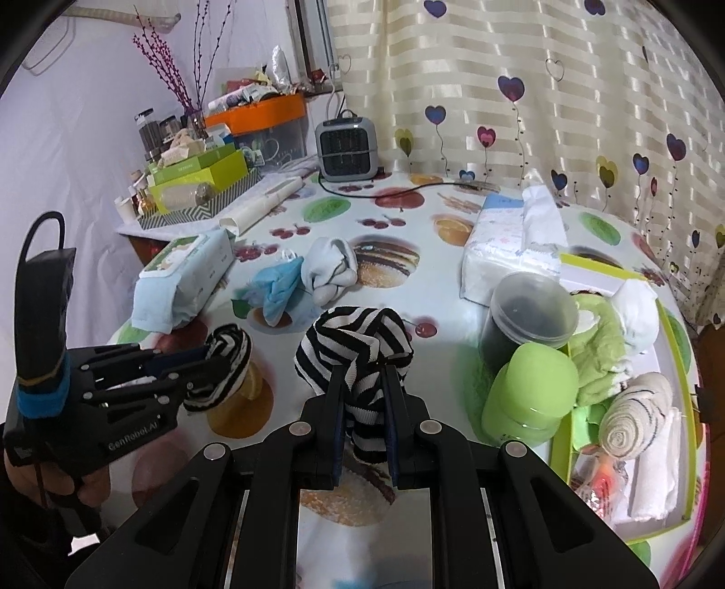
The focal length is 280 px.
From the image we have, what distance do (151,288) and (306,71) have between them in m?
0.77

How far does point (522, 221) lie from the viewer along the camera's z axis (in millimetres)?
226

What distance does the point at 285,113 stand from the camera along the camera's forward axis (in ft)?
2.00

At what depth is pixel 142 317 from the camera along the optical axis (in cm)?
25.7

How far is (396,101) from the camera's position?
52.4 cm

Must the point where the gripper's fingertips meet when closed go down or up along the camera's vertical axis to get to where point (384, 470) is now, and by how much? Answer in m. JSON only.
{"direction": "down", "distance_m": 0.074}

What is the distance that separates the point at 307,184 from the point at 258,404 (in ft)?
1.64

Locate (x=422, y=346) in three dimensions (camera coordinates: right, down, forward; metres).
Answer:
(0.053, 0.036, 0.231)

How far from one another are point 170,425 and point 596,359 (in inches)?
10.50

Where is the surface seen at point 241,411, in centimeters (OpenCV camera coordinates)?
(-9.8, 8.9, 20.3)

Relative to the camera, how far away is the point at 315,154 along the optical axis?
77.9 cm

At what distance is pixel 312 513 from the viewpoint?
0.469ft

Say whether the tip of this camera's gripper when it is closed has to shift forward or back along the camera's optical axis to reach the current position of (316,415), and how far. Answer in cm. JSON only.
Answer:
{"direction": "back", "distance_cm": 4.4}

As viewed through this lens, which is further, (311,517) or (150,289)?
(150,289)

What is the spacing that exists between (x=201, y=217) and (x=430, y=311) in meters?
0.54

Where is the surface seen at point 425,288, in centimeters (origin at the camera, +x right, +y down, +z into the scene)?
(6.6, -1.6, 28.1)

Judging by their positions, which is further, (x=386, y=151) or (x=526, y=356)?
(x=386, y=151)

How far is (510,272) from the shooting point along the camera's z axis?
208mm

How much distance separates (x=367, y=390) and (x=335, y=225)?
333 millimetres

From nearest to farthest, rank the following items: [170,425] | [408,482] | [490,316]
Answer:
[408,482] < [170,425] < [490,316]

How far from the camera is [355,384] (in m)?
0.11

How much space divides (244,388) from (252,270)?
0.582ft

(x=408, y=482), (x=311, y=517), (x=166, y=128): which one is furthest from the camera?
(x=166, y=128)

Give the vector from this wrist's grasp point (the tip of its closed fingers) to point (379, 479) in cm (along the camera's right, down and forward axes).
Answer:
(1.1, 7.9, 2.8)

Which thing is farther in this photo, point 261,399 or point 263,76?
point 263,76

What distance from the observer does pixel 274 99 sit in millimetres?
552

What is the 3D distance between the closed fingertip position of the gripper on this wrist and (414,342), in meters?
0.12
